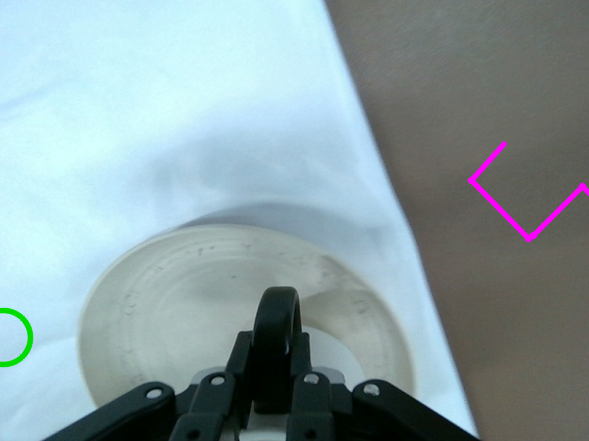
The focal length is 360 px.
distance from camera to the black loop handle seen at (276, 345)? Approximately 5.7 in.
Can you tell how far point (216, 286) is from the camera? Approximately 9.7 in.
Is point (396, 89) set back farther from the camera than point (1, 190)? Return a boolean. False
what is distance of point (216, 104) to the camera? Approximately 8.3 in.
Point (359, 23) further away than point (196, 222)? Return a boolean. False
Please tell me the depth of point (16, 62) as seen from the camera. Approximately 8.5 in.
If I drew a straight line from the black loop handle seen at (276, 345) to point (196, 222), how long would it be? Approximately 4.7 in.
